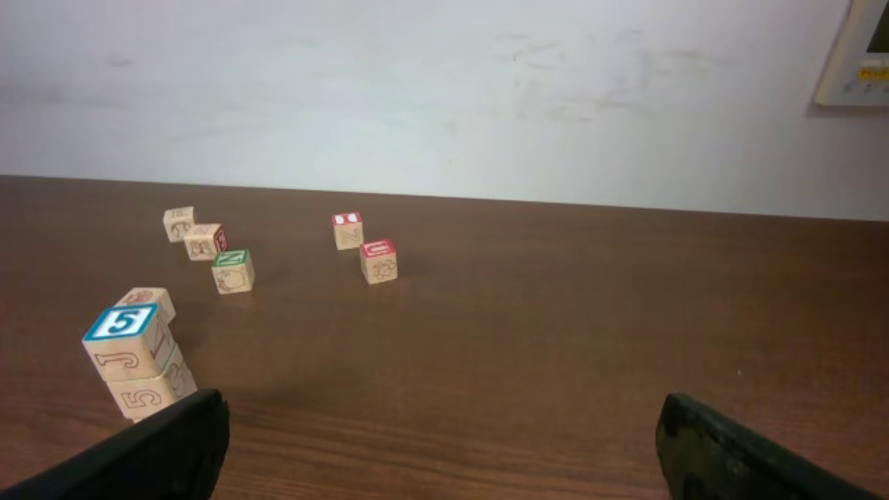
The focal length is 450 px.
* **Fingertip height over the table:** 17.3 cm.
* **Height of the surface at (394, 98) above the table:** 13.6 cm.
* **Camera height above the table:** 24.9 cm.
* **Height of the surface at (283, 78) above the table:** 15.9 cm.
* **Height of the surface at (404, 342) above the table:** 0.0 cm.
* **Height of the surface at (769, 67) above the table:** 18.6 cm.
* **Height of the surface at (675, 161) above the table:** 7.2 cm.
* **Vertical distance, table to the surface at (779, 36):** 21.7 cm.
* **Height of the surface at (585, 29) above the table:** 22.1 cm.
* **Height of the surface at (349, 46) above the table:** 19.8 cm.
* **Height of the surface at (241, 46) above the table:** 19.6 cm.
